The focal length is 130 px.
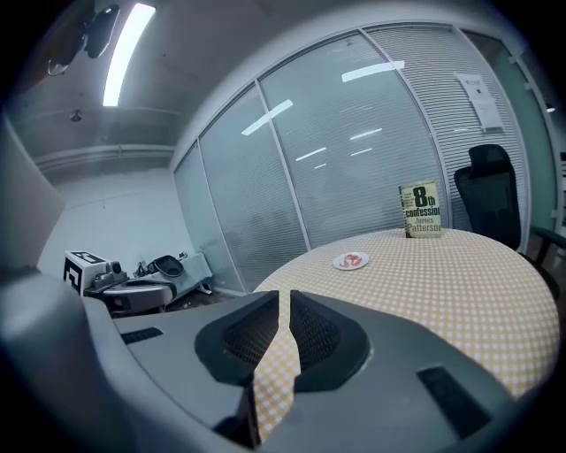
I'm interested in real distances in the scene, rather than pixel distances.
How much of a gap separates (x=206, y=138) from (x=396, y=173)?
2.022m

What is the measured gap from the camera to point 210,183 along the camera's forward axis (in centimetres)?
152.0

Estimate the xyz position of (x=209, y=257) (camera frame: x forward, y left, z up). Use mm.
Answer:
(1964, 1195, -500)

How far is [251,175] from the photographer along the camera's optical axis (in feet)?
3.958

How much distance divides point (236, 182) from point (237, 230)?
1.735 ft

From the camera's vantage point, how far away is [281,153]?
1015 millimetres

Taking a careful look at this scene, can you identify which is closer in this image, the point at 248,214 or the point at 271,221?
the point at 271,221

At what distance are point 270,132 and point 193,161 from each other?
1363 mm

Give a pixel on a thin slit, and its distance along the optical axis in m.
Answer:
[284,296], 0.446 m

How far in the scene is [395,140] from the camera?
623 millimetres

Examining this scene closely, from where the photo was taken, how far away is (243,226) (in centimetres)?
141.1

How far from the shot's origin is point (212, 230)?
5.657 feet

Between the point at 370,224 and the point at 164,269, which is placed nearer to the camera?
the point at 370,224

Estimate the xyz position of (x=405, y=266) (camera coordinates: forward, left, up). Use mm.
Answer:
(347, -411, -137)

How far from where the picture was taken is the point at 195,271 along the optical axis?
6.124ft

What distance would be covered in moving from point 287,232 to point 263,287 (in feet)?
2.185

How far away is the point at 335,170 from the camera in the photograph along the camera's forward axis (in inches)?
34.27

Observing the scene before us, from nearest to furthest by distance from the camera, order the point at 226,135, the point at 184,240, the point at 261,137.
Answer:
the point at 261,137 < the point at 226,135 < the point at 184,240
